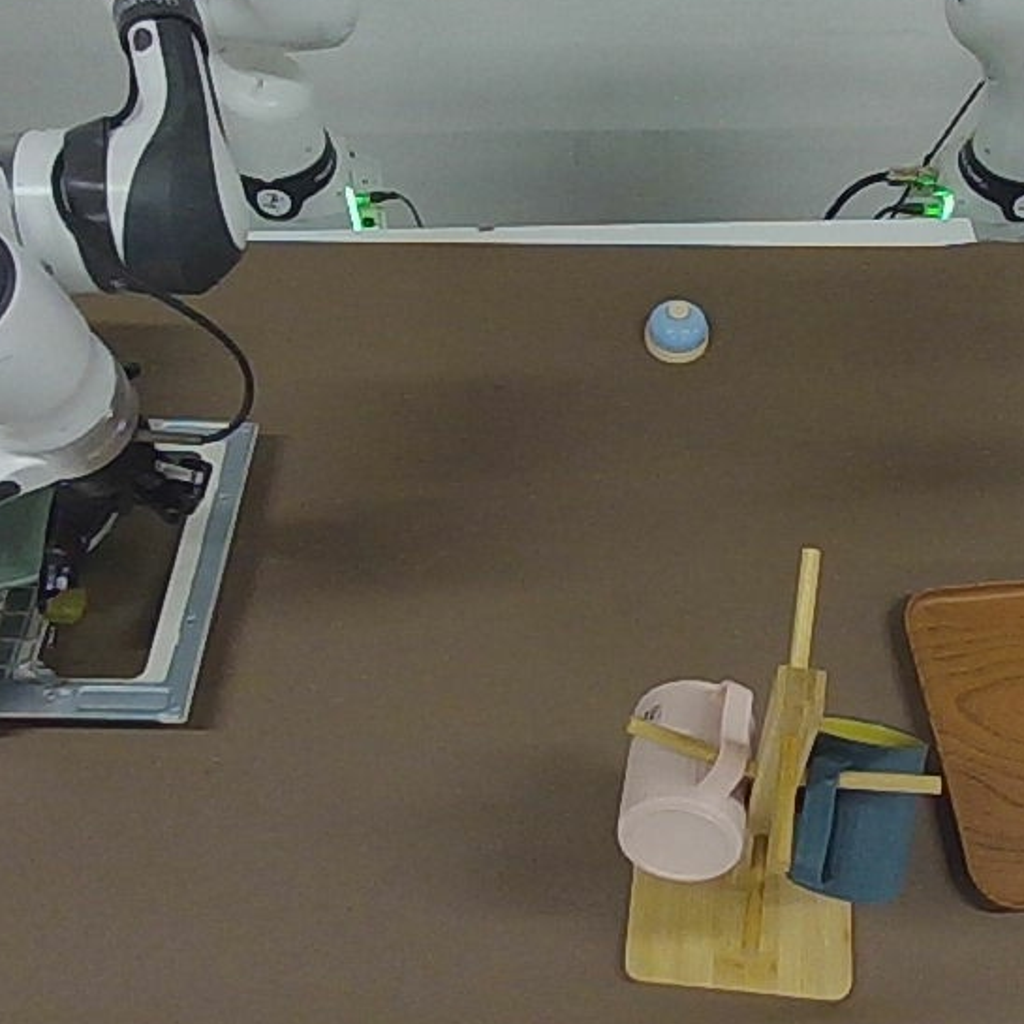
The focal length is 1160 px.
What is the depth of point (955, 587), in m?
0.994
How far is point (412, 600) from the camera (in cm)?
98.8
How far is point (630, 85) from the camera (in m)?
1.823
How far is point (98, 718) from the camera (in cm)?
91.1
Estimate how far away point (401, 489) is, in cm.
105.5
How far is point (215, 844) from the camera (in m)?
0.867
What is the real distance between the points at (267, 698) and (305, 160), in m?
0.618
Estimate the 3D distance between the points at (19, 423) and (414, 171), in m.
1.386
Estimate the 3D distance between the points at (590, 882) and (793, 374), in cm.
52.5
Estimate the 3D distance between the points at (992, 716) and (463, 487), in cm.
49.8
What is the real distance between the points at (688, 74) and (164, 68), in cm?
126.3
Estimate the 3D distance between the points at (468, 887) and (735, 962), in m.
0.201
